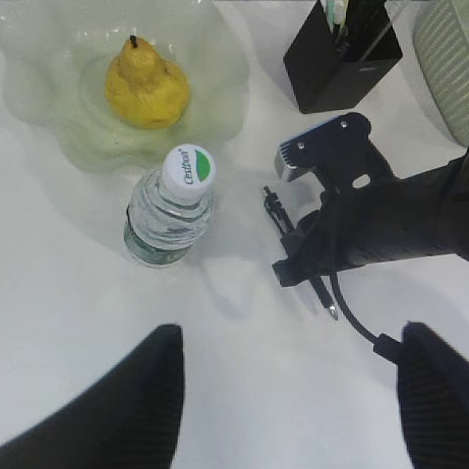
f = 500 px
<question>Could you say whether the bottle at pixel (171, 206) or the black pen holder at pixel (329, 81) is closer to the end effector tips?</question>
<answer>bottle</answer>
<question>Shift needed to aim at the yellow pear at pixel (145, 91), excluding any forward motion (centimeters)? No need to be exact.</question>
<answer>left by 13 and up by 3</answer>
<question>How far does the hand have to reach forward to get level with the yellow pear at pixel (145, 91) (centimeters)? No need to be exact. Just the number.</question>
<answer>35</answer>
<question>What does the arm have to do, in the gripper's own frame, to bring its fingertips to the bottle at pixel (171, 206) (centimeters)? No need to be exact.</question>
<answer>left by 8, down by 3 and forward by 21</answer>
